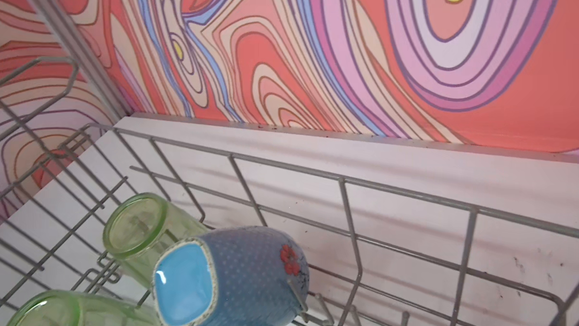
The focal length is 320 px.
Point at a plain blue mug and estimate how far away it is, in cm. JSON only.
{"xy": [230, 278], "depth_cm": 19.7}
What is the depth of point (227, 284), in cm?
19.5
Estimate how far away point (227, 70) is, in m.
0.593
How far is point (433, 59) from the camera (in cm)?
43.1
